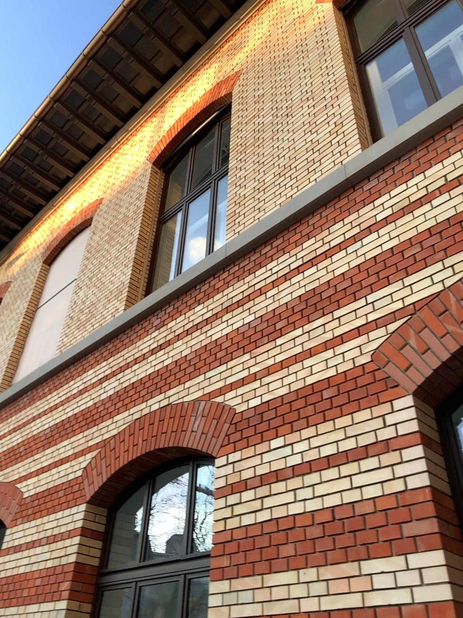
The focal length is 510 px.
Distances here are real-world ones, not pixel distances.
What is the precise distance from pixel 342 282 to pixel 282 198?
135cm

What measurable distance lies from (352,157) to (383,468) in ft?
7.97

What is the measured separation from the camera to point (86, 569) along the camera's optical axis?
445 centimetres

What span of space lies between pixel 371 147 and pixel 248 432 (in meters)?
2.28

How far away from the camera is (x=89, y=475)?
4.78 meters

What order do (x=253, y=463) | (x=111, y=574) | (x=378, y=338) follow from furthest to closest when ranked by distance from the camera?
(x=111, y=574)
(x=253, y=463)
(x=378, y=338)

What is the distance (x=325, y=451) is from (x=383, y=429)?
38 centimetres

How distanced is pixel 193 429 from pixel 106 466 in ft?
3.80

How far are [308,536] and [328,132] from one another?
3.36 metres

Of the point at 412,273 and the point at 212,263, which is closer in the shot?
the point at 412,273

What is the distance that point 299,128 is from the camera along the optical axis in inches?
193

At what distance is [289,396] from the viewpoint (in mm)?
3430

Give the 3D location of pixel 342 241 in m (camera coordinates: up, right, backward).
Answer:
(0.45, 0.82, -3.77)

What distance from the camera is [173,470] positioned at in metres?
4.32

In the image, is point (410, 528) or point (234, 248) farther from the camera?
point (234, 248)

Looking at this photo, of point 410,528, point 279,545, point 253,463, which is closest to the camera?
point 410,528

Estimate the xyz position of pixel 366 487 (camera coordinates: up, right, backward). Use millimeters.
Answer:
(-988, 727, -2736)

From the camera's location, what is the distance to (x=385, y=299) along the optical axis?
3.24 metres

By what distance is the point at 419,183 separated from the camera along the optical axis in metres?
3.47

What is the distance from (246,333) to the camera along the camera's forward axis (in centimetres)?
407

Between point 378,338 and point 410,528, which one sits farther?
point 378,338

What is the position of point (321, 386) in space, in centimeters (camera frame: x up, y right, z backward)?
(-53, 58, -328)

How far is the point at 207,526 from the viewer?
3395mm
